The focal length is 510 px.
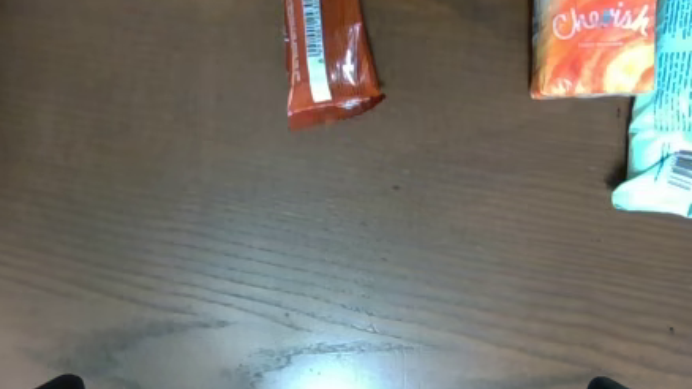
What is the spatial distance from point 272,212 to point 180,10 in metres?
0.118

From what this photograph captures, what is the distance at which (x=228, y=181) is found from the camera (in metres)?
0.284

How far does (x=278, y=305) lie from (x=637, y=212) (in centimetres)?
20.7

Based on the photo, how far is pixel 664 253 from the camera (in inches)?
11.43

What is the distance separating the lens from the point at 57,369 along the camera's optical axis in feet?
0.966

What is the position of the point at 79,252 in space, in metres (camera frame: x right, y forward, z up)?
(-0.153, 0.287, -0.033)

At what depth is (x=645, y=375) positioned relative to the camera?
0.297 metres

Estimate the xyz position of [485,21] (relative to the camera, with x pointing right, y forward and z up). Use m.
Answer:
(0.073, 0.277, 0.090)

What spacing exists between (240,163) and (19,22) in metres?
0.140

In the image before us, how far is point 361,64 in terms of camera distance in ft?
0.849

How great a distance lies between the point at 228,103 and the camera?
27.9 cm

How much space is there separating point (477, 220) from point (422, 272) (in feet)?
0.139

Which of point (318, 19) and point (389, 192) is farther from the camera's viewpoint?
point (389, 192)

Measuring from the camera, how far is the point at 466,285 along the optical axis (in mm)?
291

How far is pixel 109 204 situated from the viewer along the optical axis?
284 mm

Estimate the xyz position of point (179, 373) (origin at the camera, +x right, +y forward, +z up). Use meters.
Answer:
(-0.099, 0.295, -0.106)

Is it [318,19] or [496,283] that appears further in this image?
[496,283]

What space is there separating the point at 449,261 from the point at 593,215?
83 mm

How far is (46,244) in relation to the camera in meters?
0.286

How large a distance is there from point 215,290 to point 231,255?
0.89 inches

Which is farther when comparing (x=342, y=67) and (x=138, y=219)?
(x=138, y=219)
